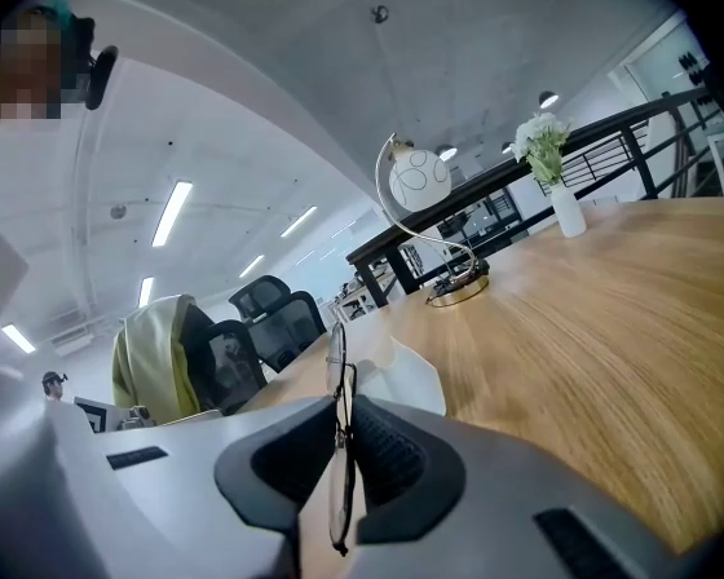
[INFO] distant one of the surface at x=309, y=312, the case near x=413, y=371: The surface at x=309, y=312.
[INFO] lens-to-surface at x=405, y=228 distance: 506 millimetres.
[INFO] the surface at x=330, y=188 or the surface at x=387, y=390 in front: The surface at x=387, y=390.
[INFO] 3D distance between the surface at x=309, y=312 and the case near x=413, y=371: 816 millimetres.
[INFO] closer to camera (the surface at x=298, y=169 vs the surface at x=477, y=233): The surface at x=298, y=169.
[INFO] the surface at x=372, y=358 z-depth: 372 millimetres.
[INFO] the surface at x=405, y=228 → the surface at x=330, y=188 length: 5221 millimetres.
